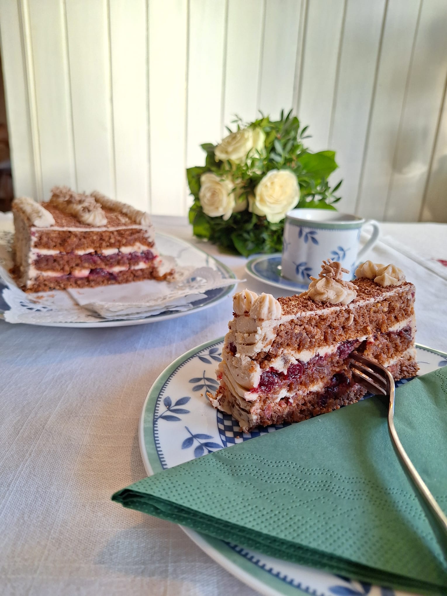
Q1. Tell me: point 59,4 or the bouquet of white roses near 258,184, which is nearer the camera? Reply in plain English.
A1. Of point 59,4 and the bouquet of white roses near 258,184, the camera is closer to the bouquet of white roses near 258,184.

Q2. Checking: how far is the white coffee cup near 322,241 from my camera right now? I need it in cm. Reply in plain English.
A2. From where the picture was taken, the white coffee cup near 322,241 is about 52.8 cm away.

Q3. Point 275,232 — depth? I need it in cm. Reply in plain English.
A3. Relative to the camera, point 275,232 sits at a depth of 66.4 cm.

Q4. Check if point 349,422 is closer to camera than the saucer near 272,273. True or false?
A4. True

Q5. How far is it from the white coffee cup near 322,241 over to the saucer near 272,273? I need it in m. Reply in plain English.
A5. Measured point to point, the white coffee cup near 322,241 and the saucer near 272,273 are 0.063 m apart.

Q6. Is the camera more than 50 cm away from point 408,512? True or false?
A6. False

